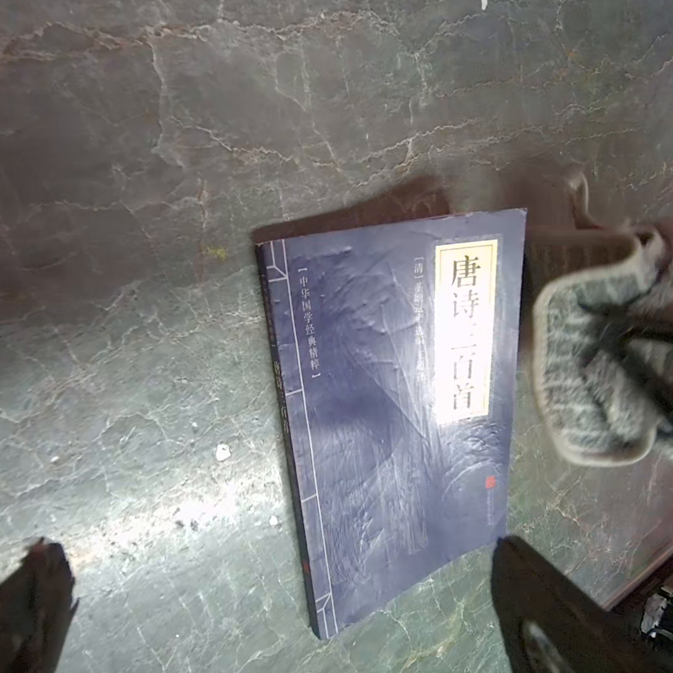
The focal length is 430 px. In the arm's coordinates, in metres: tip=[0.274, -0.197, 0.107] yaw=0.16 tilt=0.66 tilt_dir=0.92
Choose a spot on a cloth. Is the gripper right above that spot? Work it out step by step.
Cloth: at (562, 369)
Spot straight below the gripper: (168, 441)
Error right in the image ≈ 0.204 m
Error up in the image ≈ 0.019 m
Image right, in the arm's axes = (cos(yaw), sin(yaw)) = (cos(0.16), sin(0.16)) = (0.987, 0.159)
Image up, in the arm's axes = (-sin(yaw), cos(yaw)) = (-0.159, 0.987)
Move = error right × image right + error up × image up = 0.204 × (0.987, 0.159) + 0.019 × (-0.159, 0.987) = (0.198, 0.051) m
Goal = tip + move = (0.274, -0.197) + (0.198, 0.051) = (0.472, -0.146) m
Length of the move = √(0.198² + 0.051²) = 0.204 m
Lined up (within 0.02 m)? 0.204 ≥ 0.02, so no
